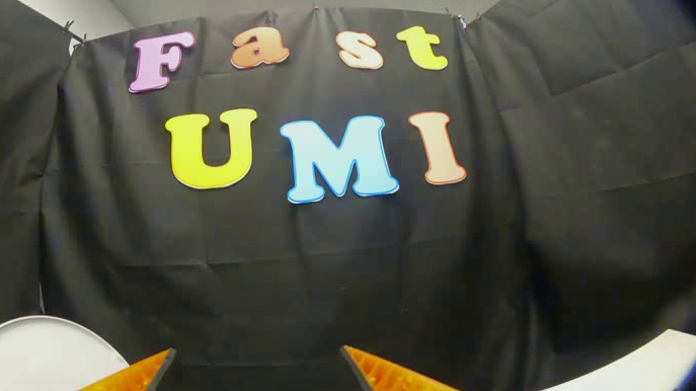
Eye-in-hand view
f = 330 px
i need the depth for the spot at pixel (147,102) 978 mm from the camera.
i need the depth for the spot at pixel (195,194) 947 mm from the camera.
i need the depth for the spot at pixel (492,388) 984 mm from the camera.
i need the depth for the spot at pixel (162,72) 1019 mm from the camera.
i need the depth for the spot at pixel (140,146) 930 mm from the camera.
i need the depth for the spot at pixel (489,294) 1082 mm from the camera.
How much distance separates the camera from the spot at pixel (77,77)? The depth is 897 mm.
Measure the spot at pixel (140,146) to the spot at pixel (147,102), straight line. Estimated: 202 mm.
